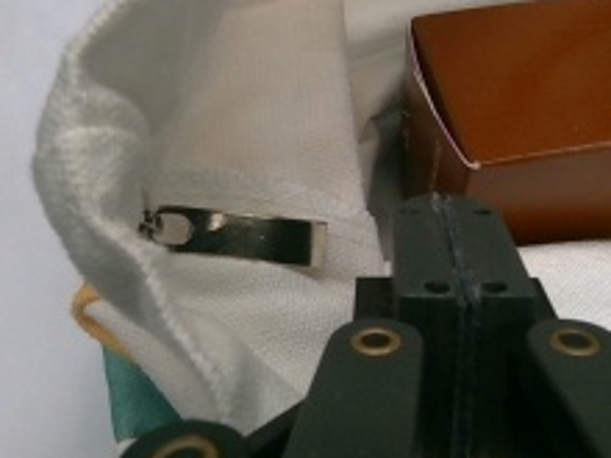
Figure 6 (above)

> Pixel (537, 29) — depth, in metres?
It's roughly 0.133 m from the lens.
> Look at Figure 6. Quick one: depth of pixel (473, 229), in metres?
Approximately 0.088 m.
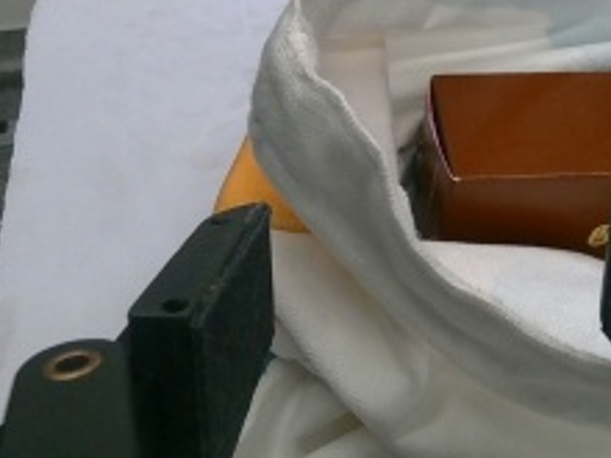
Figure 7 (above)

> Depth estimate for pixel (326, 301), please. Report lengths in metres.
Around 0.143 m.
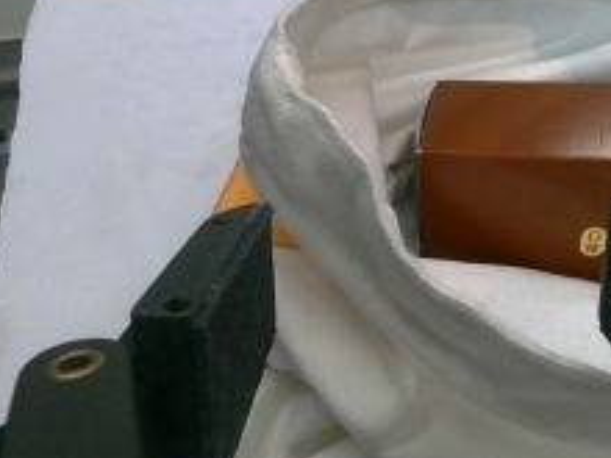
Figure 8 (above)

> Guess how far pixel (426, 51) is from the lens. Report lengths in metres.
Somewhere near 0.218 m.
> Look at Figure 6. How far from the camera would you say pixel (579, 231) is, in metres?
Its depth is about 0.137 m.
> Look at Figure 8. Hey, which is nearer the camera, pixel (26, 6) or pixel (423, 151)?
It's pixel (423, 151).
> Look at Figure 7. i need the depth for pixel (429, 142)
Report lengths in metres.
Somewhere near 0.194 m.
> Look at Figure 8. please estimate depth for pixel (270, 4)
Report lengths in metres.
Roughly 0.370 m.
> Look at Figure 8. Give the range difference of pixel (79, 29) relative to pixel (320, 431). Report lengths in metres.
It's 0.186 m farther away.
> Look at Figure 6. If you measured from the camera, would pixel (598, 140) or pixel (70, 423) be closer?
Going with pixel (598, 140).
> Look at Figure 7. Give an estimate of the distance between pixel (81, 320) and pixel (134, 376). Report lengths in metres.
~0.145 m
